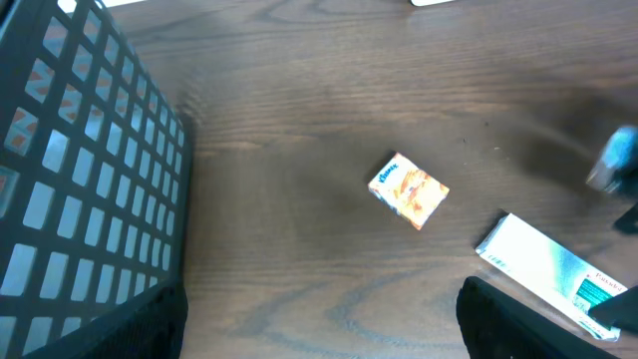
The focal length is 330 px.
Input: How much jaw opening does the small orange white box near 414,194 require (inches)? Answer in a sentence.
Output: The real-world width of the small orange white box near 414,194 is close to 2.8 in.
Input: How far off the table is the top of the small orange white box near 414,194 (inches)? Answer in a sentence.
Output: The top of the small orange white box near 414,194 is 1.3 in above the table.
